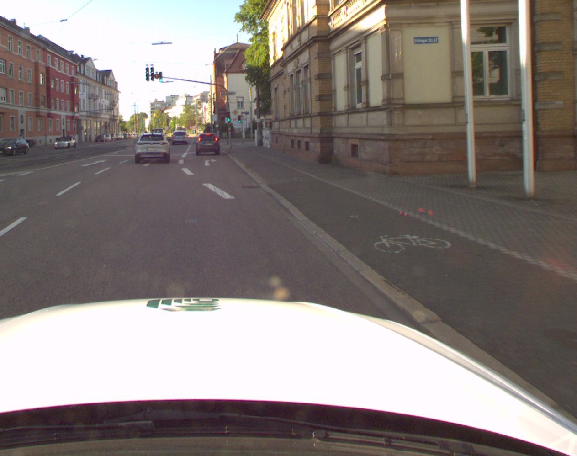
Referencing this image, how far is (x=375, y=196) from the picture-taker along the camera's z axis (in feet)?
31.7

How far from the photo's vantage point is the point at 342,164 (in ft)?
56.5

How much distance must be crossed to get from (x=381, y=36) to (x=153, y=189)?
8.11 m

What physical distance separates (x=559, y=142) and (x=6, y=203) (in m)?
14.1

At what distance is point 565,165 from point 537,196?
16.9 feet

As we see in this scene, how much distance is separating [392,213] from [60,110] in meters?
72.0

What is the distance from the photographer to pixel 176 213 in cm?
800

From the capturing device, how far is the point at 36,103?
5517cm

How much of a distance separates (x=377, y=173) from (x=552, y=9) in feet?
20.3

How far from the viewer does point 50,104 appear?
59.8m

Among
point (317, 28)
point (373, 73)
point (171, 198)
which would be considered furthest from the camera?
point (317, 28)

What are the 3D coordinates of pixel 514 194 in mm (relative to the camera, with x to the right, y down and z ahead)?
(4070, -726, 9693)

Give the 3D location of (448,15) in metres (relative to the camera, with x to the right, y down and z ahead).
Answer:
(4.45, -5.94, 13.06)

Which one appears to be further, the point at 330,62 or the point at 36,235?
the point at 330,62

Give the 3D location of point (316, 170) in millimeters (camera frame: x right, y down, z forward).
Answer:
(866, -1917, 15527)

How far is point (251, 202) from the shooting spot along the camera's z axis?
9.55m

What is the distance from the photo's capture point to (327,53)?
58.6 ft

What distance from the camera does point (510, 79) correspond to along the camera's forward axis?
14.1m

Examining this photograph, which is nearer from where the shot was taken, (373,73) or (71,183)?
(71,183)

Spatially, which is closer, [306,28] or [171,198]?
[171,198]

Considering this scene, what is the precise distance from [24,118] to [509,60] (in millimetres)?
56257

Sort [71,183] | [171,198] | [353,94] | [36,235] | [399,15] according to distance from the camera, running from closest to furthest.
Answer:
[36,235]
[171,198]
[71,183]
[399,15]
[353,94]

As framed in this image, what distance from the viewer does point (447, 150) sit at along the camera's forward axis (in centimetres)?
1384
